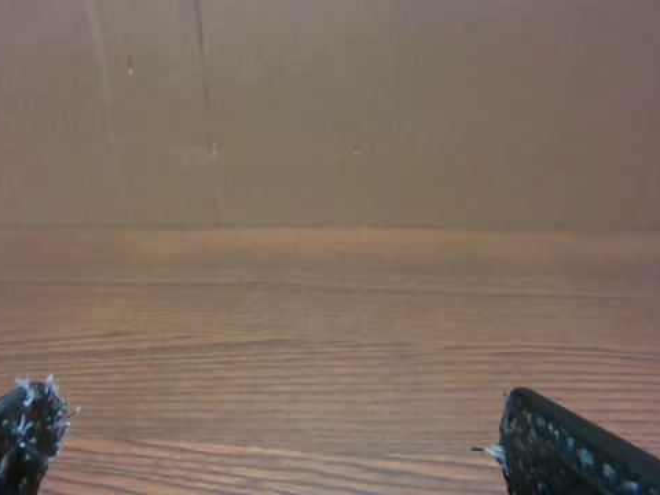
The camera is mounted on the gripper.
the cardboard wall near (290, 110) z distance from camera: 575 mm.
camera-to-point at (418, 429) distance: 320 mm.
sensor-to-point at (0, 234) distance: 618 mm.
